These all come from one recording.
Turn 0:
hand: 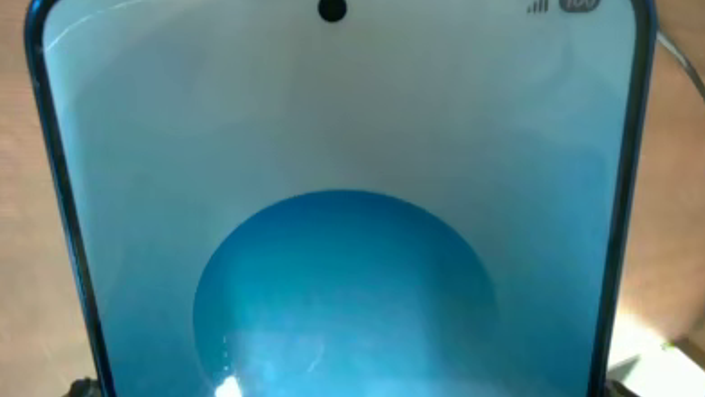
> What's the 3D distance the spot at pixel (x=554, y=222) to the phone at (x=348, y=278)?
30 millimeters
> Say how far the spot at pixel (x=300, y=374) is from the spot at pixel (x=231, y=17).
53 millimeters
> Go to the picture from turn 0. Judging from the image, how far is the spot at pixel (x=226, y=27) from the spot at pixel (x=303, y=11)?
10 millimeters
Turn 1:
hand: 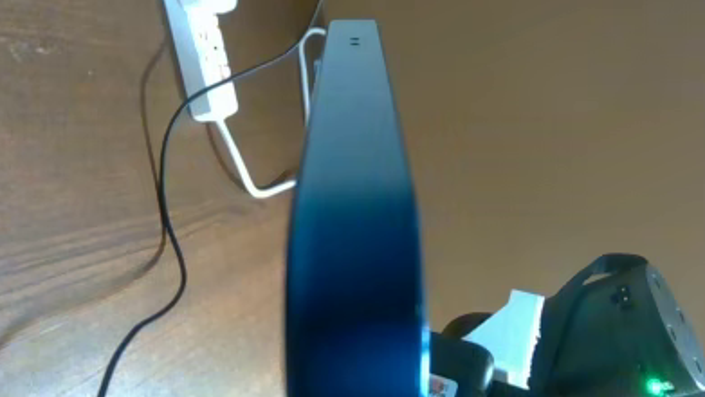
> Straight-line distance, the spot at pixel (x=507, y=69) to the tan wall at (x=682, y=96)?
240 millimeters
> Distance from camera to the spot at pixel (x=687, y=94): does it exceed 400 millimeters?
yep
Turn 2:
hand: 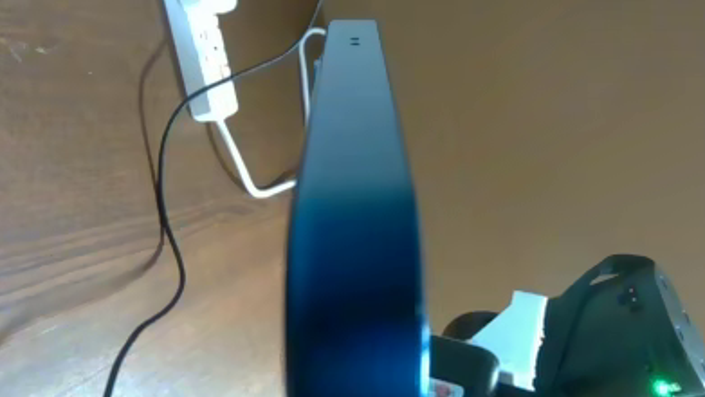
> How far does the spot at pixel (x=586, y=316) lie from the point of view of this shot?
249 millimeters
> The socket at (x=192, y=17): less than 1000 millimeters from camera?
yep
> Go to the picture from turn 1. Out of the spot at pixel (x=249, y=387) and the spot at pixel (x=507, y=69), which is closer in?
the spot at pixel (x=249, y=387)
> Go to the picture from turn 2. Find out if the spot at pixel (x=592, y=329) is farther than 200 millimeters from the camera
yep
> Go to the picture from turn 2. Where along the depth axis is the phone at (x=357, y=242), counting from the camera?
61 millimeters
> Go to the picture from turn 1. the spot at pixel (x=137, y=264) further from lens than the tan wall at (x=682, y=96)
nope
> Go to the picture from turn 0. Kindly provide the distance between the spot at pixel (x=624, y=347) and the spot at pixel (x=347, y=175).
710 millimeters
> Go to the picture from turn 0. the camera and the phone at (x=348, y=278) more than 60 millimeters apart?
yep
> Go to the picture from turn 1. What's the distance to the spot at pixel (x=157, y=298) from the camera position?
491 millimeters
